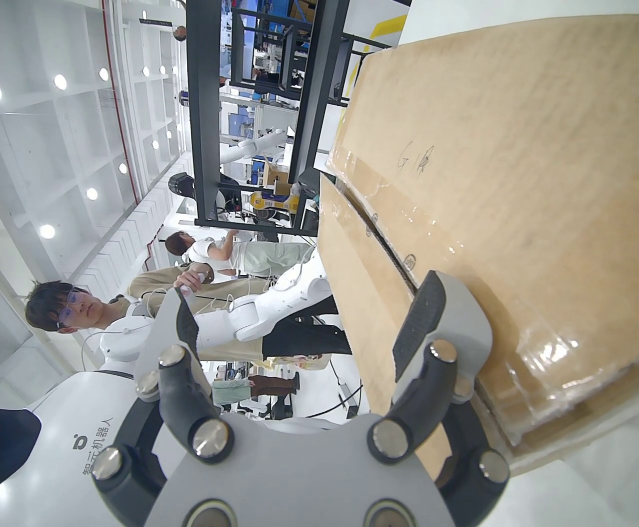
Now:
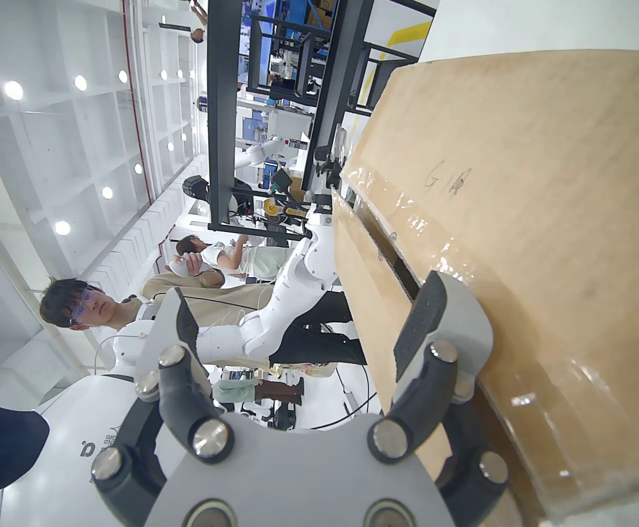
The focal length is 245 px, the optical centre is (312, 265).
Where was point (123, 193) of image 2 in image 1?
[108, 194]
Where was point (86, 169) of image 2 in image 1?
[69, 171]
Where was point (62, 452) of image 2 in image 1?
[54, 448]
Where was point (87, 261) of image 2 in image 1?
[74, 264]
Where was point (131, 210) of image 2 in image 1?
[117, 211]
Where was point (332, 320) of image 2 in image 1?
[324, 312]
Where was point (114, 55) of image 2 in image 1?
[94, 52]
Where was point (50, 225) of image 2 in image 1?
[35, 229]
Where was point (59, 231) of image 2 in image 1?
[43, 235]
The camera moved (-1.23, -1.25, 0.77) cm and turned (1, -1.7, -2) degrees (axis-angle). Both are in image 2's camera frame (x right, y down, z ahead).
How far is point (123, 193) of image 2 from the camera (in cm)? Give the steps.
Match in image 1: (108, 194)
Lens distortion: small
Without the rotation = (108, 194) rotated by (-1, 1.7, 2) degrees = (123, 193)
Parallax in x = 123 - 123 = 0 px, too small to triangulate
Depth ≈ 504.2 cm
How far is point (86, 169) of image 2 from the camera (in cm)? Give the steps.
Match in image 1: (69, 171)
Lens distortion: too large to triangulate
Depth ≈ 414.7 cm
